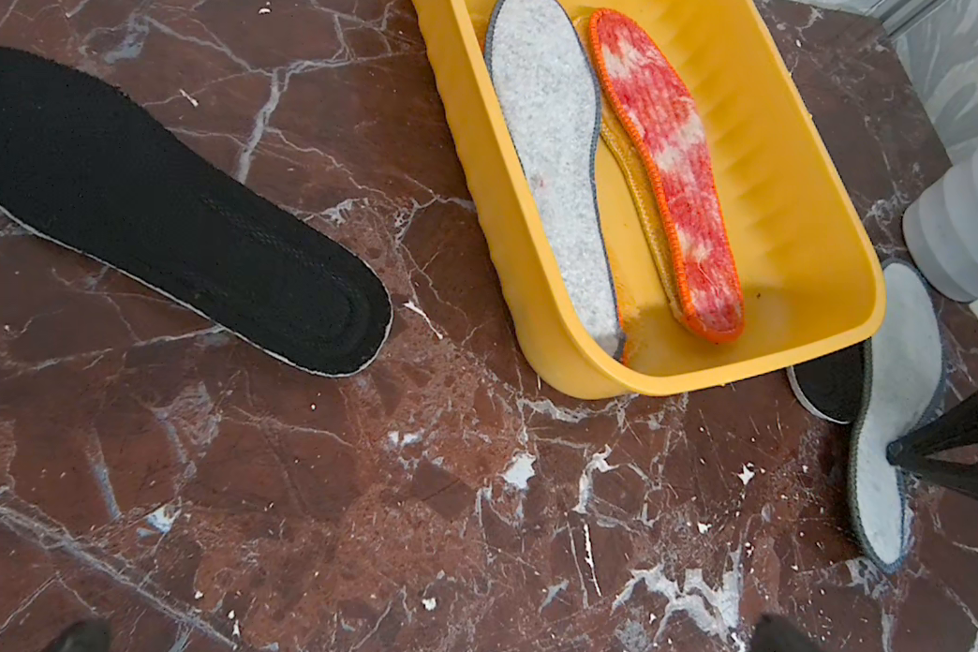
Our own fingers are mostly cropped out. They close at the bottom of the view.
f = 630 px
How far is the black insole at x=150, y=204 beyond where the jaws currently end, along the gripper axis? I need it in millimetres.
226

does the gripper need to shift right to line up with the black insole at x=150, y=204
no

